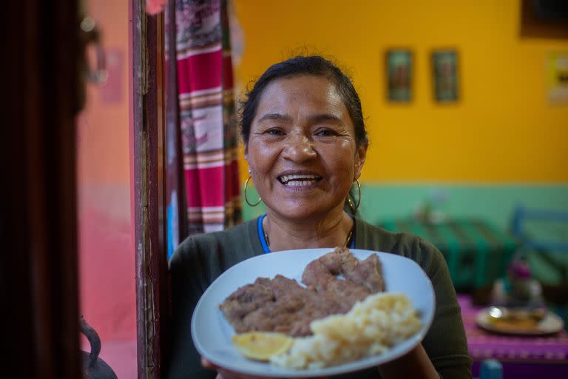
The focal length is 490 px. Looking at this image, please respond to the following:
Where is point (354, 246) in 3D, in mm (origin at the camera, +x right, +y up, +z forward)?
(207, -166, 1436)

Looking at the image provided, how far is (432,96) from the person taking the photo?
5.31 m

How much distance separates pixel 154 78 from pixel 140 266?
43 centimetres

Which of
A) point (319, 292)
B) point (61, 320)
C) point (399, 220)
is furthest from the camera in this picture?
point (399, 220)

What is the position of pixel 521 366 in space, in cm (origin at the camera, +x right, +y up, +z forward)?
(123, -92, 255)

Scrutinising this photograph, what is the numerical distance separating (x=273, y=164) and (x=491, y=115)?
15.2ft

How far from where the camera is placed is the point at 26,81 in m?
0.57

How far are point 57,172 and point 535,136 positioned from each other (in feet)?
18.3

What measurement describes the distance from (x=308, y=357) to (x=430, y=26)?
5097mm

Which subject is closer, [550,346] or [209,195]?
[209,195]

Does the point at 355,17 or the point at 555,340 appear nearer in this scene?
the point at 555,340

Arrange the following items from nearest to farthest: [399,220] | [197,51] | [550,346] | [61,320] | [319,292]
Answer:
[61,320] < [319,292] < [197,51] < [550,346] < [399,220]

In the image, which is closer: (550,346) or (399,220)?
(550,346)

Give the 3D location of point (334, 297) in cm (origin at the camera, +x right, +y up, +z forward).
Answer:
(10, -22, 101)

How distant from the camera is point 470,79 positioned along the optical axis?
5.28 metres

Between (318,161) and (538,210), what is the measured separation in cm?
478

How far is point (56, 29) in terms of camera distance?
2.00 feet

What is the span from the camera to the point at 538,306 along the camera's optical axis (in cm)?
303

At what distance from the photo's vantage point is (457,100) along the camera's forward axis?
17.4 feet

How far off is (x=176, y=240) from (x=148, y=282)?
34.3 inches

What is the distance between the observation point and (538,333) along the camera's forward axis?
2.61m

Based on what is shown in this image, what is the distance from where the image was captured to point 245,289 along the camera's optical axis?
3.44ft

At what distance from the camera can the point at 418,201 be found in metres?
5.37
